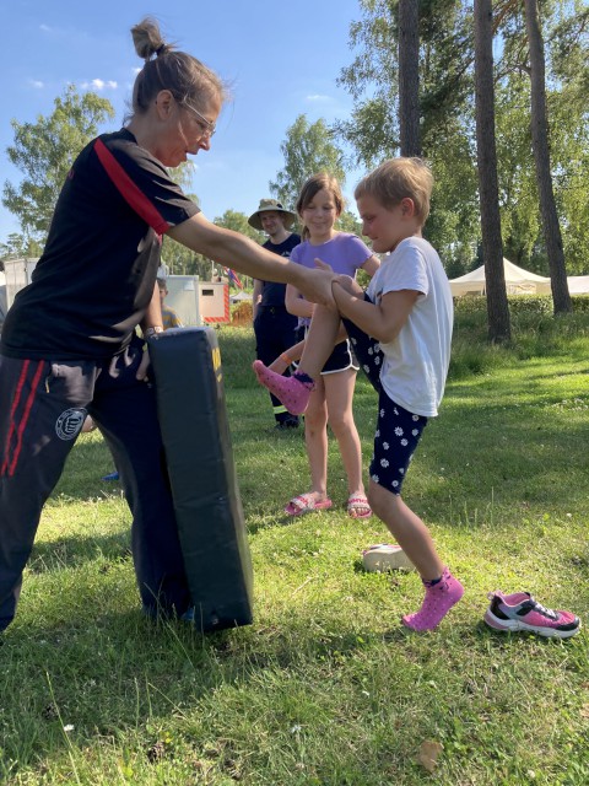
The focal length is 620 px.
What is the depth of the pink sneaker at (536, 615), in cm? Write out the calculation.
Edge pixels: (485, 611), (581, 624)
True size across the line of sight ~ 35.9 cm
Size in pixels = sqrt((581 - 485)**2 + (624 - 611)**2) = 97 px
Distance from the camera = focal length * true size / size in pixels = 620 * 35.9 / 97 = 229.5 cm
